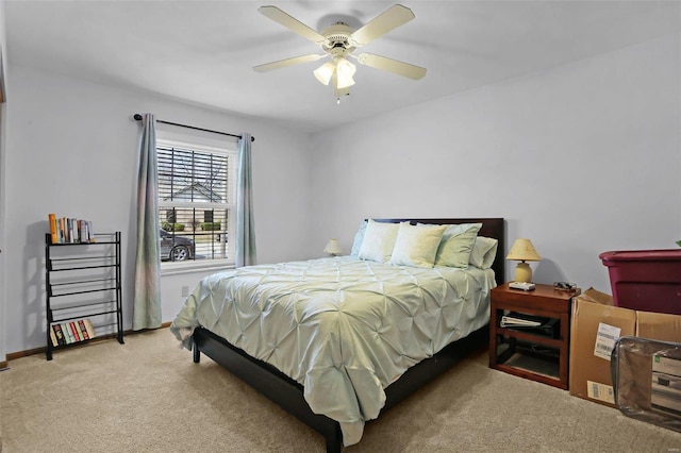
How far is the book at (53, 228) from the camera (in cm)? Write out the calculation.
Edge pixels: (52, 213), (55, 243)
Physical size ≈ 25.7 cm
Size in the image = √((55 − 52)² + (243 − 213)²) = 30 px
Focal length ≈ 330 px
Distance = focal length × physical size ÷ size in the image = 330 × 25.7 ÷ 30 = 282.7 cm
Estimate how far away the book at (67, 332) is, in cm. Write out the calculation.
Edge pixels: (64, 323), (71, 343)
Physical size ≈ 18.9 cm
Size in the image = √((71 − 64)² + (343 − 323)²) = 21 px
Distance = focal length × physical size ÷ size in the image = 330 × 18.9 ÷ 21 = 297.0 cm
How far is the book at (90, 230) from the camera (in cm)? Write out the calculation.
Edge pixels: (90, 221), (91, 242)
Physical size ≈ 19.4 cm
Size in the image = √((91 − 90)² + (242 − 221)²) = 21 px
Distance = focal length × physical size ÷ size in the image = 330 × 19.4 ÷ 21 = 304.9 cm
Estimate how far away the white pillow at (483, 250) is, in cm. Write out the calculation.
Edge pixels: (488, 237), (479, 268)
Physical size ≈ 29.4 cm
Size in the image = √((488 − 479)² + (268 − 237)²) = 32 px
Distance = focal length × physical size ÷ size in the image = 330 × 29.4 ÷ 32 = 303.2 cm
